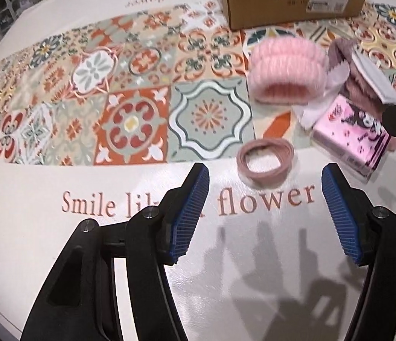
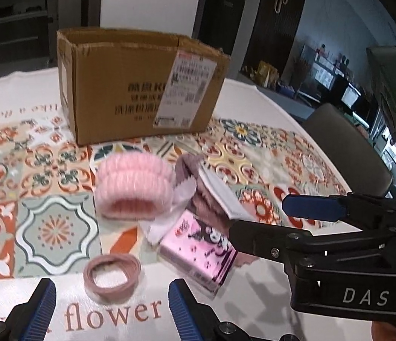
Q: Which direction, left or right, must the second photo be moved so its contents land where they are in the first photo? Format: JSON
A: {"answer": "right"}
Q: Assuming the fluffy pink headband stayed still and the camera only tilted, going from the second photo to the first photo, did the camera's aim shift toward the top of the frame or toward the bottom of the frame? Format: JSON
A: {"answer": "toward the bottom of the frame"}
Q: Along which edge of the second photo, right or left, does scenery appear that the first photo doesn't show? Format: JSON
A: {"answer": "right"}
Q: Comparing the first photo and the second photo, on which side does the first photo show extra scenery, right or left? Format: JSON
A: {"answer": "left"}
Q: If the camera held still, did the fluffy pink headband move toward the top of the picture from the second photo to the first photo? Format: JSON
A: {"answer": "yes"}
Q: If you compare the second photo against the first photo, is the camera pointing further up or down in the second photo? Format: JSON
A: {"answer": "up"}
